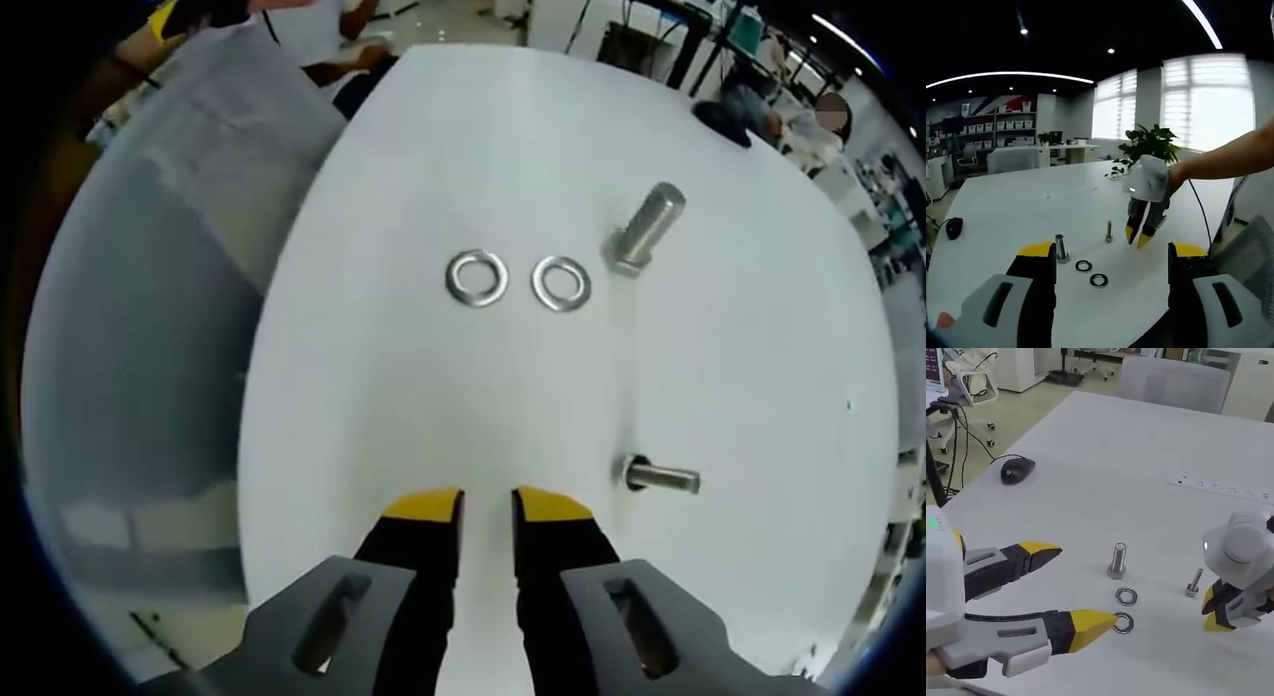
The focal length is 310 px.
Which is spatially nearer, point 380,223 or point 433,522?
point 433,522

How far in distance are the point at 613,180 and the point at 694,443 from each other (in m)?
0.20

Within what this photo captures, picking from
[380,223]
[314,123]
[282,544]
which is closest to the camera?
[282,544]

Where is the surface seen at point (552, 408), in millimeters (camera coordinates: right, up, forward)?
(46, -31, 152)

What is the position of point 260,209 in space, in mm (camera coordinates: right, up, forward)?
(-166, 113, 197)

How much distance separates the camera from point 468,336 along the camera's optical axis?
16.4cm

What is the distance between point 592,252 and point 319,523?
22.9cm

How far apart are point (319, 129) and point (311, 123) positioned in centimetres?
1.2

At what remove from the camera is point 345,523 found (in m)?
0.14

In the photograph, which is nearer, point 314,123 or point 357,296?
point 357,296

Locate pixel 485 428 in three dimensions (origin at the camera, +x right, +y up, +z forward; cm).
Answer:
(1.2, -4.0, 15.1)

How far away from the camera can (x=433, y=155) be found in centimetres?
20.6

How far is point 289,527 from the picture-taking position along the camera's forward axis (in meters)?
0.14

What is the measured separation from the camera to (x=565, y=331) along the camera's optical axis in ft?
0.54

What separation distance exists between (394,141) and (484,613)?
0.34 m

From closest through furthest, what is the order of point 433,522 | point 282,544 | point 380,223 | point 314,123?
1. point 433,522
2. point 282,544
3. point 380,223
4. point 314,123

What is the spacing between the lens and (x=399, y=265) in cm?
17.8

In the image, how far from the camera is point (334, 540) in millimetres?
136

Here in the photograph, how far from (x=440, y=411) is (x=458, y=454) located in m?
0.02

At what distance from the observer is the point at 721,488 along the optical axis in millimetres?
132

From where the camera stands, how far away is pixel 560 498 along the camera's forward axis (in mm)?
90

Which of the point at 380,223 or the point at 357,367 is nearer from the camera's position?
the point at 357,367

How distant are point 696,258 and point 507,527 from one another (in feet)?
0.72
